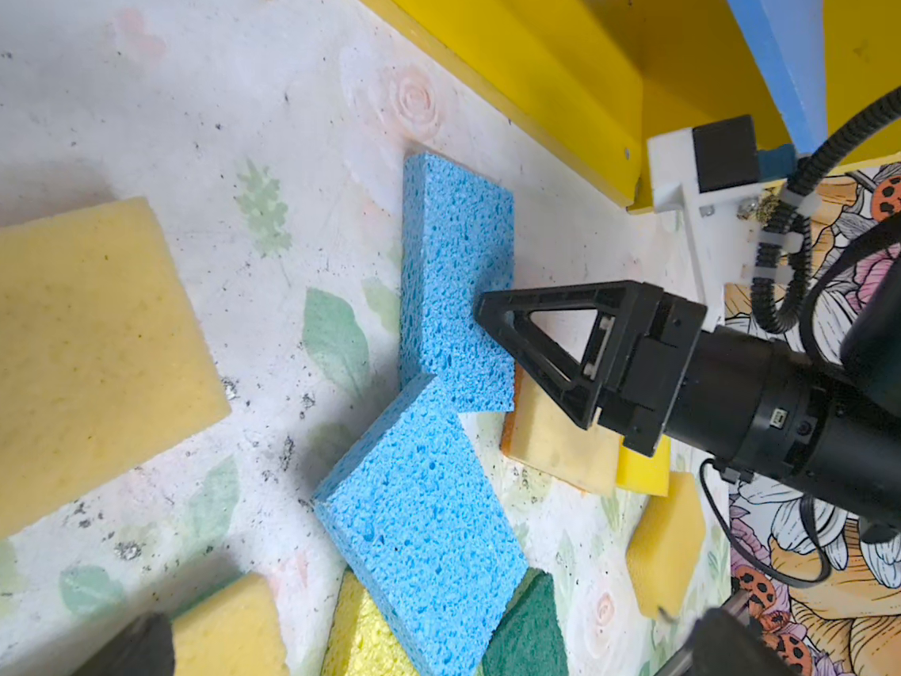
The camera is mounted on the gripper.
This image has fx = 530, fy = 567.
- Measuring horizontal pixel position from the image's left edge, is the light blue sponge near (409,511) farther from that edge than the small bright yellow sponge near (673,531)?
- No
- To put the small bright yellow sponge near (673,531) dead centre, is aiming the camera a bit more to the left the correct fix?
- No
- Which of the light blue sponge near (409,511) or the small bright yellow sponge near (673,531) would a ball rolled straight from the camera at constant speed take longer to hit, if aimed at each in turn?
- The small bright yellow sponge
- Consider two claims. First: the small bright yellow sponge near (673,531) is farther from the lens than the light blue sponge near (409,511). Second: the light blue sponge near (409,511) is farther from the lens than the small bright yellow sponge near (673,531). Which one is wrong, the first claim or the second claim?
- The second claim
